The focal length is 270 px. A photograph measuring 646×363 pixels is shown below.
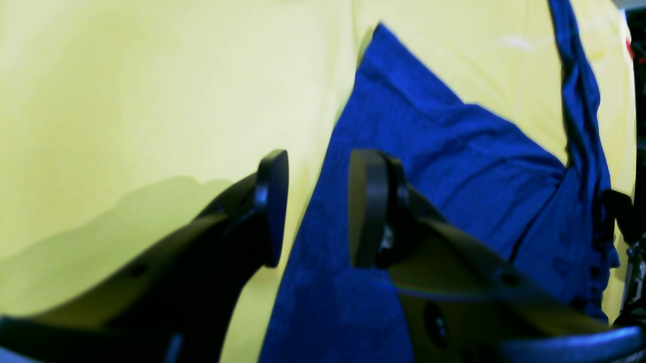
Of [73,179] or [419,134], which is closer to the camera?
[73,179]

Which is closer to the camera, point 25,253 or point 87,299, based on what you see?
point 87,299

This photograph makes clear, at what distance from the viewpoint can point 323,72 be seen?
21.4 cm

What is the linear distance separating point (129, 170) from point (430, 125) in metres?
0.245

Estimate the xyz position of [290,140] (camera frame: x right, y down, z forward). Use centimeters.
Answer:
(-2.7, -3.2, 20.2)

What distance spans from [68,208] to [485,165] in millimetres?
361

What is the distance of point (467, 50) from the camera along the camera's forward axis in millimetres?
296

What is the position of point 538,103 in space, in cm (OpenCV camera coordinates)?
(28.5, -11.0, 36.8)

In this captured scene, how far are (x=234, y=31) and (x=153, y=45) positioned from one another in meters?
0.051

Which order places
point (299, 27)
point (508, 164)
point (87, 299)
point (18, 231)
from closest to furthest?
point (87, 299)
point (18, 231)
point (299, 27)
point (508, 164)

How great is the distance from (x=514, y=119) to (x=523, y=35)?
114 mm

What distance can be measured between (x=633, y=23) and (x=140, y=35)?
2.922 feet

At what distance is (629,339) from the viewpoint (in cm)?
4.3

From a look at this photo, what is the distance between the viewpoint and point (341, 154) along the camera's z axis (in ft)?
0.721

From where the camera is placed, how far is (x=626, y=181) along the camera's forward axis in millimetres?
534

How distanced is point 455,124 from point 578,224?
0.321 m

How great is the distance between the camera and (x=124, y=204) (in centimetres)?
15.5

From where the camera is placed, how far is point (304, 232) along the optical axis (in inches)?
8.02

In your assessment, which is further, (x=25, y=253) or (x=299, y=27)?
(x=299, y=27)

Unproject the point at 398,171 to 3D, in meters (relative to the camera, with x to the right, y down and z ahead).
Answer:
(0.023, -0.004, 0.089)

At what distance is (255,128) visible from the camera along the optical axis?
0.621 feet

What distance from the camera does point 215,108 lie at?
178mm

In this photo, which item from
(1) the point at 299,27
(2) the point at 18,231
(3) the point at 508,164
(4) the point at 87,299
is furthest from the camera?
(3) the point at 508,164
